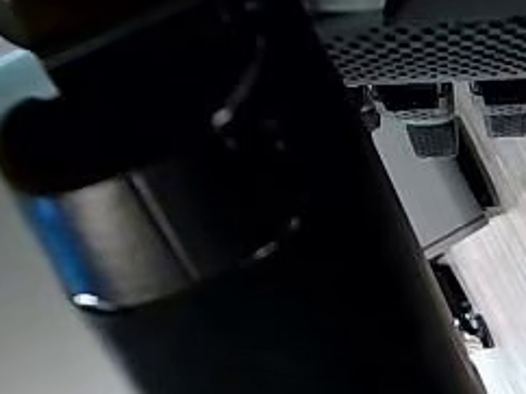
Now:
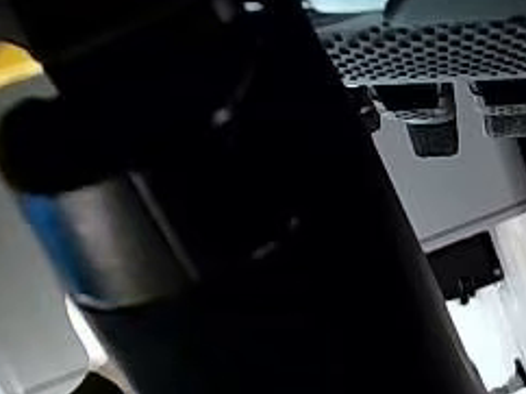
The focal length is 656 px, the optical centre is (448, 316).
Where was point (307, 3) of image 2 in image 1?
on the gripper
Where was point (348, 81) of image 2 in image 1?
on the gripper
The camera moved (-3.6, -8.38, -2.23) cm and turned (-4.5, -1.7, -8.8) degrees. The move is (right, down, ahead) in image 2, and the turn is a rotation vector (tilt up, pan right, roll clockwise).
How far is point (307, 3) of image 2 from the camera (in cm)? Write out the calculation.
Match in image 1: it moves with the camera, so can't triangulate
Depth ≈ 5.4 cm
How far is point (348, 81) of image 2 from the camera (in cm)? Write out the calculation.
Match in image 1: it moves with the camera, so can't triangulate
Depth ≈ 7.9 cm
